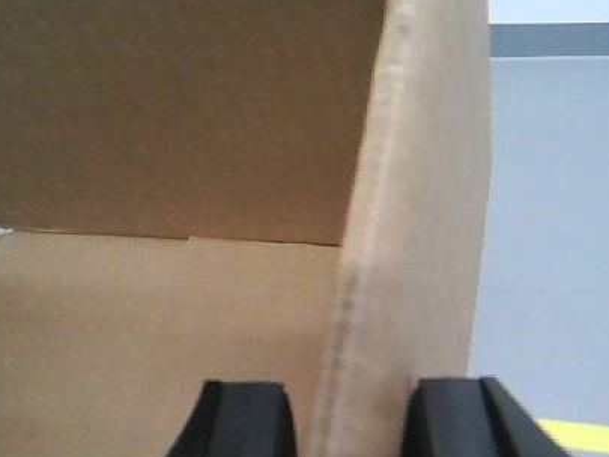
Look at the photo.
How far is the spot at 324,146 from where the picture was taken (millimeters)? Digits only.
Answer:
279
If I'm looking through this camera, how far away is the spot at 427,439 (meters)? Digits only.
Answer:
0.096
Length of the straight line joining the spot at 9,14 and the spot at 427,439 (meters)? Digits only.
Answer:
0.196
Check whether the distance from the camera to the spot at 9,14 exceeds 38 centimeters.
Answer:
no
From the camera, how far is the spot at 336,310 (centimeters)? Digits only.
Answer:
9.2
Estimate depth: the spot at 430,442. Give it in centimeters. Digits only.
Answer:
9.5
